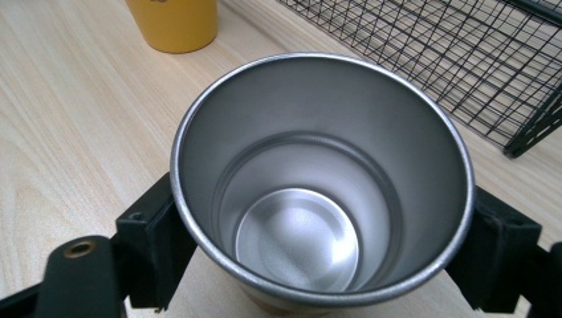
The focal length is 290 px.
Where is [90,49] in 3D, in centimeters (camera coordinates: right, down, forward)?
(-14.6, -8.4, 21.9)

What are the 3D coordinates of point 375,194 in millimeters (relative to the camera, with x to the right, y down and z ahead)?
(37, 14, 111)

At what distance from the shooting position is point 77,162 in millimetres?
165

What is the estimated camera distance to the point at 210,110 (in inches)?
3.31

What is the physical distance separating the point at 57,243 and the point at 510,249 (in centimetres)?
17.9

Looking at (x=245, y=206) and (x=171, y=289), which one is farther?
(x=245, y=206)

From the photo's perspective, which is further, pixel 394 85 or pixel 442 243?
pixel 394 85

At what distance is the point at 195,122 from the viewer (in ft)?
0.259

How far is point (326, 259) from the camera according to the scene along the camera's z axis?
121 millimetres

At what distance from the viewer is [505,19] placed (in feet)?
0.879

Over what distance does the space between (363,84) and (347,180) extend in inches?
1.83

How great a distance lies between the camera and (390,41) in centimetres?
24.7

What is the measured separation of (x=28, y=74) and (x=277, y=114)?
20.5 centimetres

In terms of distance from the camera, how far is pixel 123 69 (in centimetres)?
20.9

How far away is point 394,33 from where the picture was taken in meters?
0.253

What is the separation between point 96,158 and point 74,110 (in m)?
0.045

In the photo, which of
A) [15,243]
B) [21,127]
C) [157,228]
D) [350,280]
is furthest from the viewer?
[21,127]

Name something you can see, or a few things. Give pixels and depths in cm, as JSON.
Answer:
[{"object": "steel tumbler", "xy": [321, 180], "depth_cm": 13.3}]
